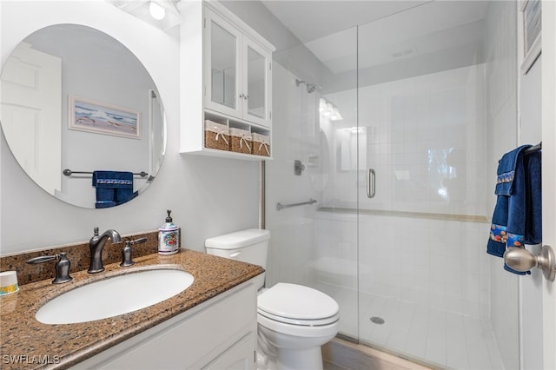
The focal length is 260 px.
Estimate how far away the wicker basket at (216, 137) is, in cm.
134.8
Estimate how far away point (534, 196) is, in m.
0.93
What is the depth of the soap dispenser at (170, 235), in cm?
121.1
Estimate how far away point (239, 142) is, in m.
1.49
